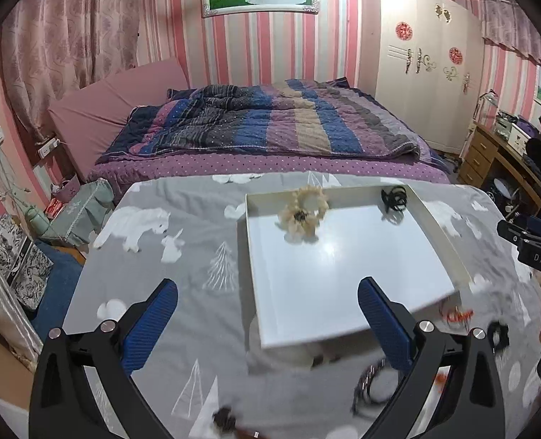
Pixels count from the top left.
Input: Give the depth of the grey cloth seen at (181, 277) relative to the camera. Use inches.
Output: The depth is 11.1 in.
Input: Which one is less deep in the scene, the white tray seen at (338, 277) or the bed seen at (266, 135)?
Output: The white tray, by the look of it.
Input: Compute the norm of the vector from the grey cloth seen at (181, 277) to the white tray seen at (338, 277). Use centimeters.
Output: About 21.7 cm, straight-line.
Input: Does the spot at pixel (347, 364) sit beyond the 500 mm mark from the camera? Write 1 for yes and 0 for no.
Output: 0
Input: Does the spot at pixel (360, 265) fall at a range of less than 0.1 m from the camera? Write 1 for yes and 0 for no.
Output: 0
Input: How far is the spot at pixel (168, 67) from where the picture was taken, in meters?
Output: Looks like 1.872 m.
